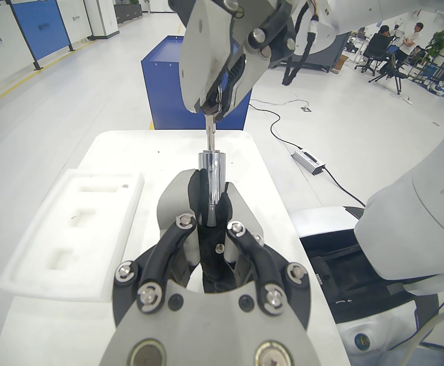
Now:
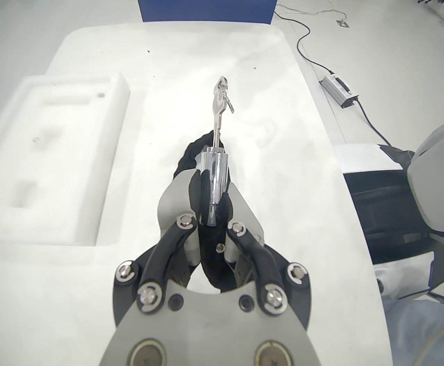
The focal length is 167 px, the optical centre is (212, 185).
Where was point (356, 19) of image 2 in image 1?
[317, 105]
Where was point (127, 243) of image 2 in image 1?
hidden
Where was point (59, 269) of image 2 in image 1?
[80, 322]
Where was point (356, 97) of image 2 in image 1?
[323, 166]
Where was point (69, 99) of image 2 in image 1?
[100, 187]
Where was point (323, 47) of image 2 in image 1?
[291, 129]
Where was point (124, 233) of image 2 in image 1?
hidden
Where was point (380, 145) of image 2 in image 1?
[345, 207]
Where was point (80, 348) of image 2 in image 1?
out of view
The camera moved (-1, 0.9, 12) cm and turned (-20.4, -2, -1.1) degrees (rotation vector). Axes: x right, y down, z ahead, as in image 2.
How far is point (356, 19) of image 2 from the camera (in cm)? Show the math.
In image 1: (317, 105)
Lens distortion: too large to triangulate
Depth by eye: about 174.0 cm
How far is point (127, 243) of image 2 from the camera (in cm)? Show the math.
In image 1: hidden, so can't triangulate
Depth by eye: about 23.1 cm
